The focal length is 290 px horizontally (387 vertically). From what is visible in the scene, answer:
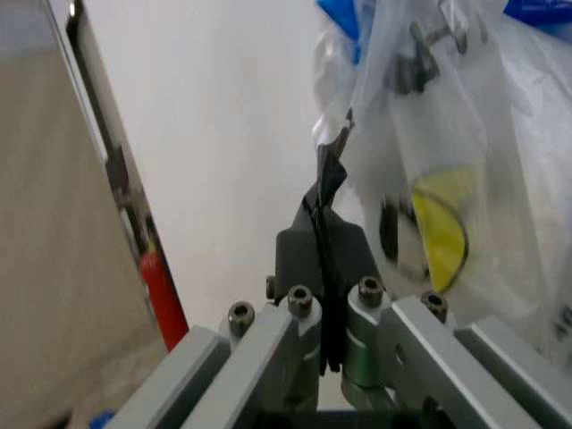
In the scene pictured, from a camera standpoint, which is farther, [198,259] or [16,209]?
[16,209]

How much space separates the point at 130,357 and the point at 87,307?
1.497 ft

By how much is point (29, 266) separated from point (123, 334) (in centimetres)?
62.0

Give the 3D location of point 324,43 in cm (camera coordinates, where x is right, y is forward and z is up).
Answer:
(5.4, 38.4, 17.0)

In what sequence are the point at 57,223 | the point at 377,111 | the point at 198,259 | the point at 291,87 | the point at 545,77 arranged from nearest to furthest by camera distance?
the point at 545,77 < the point at 377,111 < the point at 291,87 < the point at 198,259 < the point at 57,223

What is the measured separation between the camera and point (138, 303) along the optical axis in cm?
199.3

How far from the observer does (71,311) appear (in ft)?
5.902

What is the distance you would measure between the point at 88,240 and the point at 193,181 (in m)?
1.553

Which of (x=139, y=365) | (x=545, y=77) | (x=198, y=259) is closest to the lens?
(x=545, y=77)

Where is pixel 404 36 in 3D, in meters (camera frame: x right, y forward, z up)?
(0.125, 0.300, 0.139)

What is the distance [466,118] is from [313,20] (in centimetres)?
21.7

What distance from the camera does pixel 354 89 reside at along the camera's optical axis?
1.190 ft

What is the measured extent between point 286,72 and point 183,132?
0.304 m

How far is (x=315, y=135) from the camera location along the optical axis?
423 mm

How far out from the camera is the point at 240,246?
0.609m

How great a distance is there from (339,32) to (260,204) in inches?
10.22

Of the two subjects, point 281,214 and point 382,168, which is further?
point 281,214

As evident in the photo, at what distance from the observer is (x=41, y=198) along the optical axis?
1.666 meters

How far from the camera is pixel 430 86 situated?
0.296 meters

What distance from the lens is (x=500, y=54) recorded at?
238mm

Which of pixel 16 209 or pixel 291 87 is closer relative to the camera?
pixel 291 87

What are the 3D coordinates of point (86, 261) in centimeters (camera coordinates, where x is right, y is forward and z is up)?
(-124.5, 180.7, -22.0)

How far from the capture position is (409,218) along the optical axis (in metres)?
0.343
